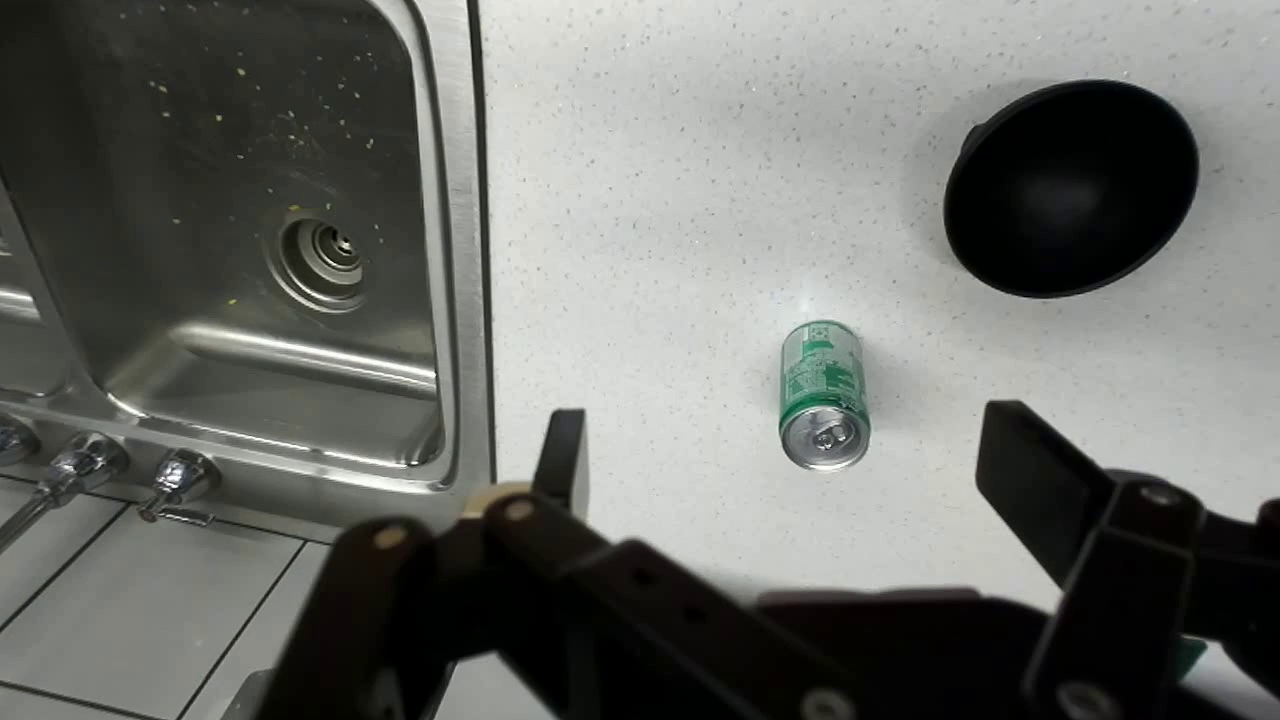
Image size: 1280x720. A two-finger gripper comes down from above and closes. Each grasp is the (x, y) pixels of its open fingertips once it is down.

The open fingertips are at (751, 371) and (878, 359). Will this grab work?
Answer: No

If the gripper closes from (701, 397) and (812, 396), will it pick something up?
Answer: No

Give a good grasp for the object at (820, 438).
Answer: [[764, 412], [883, 408]]

